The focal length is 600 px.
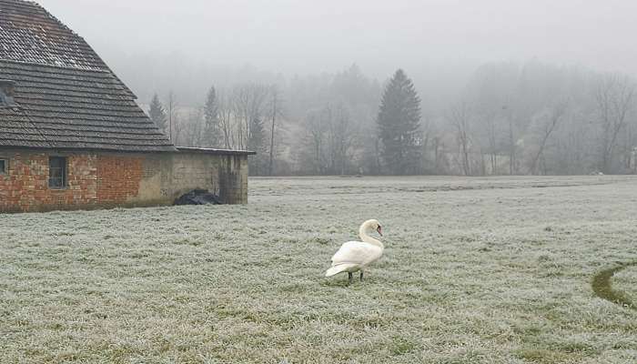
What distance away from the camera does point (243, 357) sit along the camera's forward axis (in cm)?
566

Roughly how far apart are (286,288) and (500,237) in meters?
6.84

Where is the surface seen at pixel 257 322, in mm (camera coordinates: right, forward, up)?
(-680, 6785, -1579)

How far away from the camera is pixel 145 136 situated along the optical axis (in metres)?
21.2

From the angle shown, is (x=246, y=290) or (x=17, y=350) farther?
(x=246, y=290)

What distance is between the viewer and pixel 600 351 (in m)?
5.89

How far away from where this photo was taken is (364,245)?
862 cm

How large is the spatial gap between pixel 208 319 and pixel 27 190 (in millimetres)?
14190

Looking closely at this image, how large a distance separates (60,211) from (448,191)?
2350 centimetres

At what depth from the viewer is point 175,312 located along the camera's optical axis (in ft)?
23.5

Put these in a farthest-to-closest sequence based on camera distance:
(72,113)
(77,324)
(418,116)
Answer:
1. (418,116)
2. (72,113)
3. (77,324)

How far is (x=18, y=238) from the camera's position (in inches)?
498

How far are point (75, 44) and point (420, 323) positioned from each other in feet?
69.2

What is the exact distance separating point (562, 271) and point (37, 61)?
19.1 m

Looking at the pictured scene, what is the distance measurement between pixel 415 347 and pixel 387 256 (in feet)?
17.5

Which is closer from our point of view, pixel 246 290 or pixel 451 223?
pixel 246 290

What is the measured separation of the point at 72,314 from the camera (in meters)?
7.01

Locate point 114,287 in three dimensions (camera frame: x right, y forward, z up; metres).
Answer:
(-2.83, 8.38, -1.46)

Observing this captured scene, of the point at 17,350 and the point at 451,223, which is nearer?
the point at 17,350

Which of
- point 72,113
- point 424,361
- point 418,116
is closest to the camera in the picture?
point 424,361

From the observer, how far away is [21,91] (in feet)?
65.3

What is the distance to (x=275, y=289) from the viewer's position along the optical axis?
844 centimetres

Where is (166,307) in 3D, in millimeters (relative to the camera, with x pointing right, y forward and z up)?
(-1862, 7422, -1537)
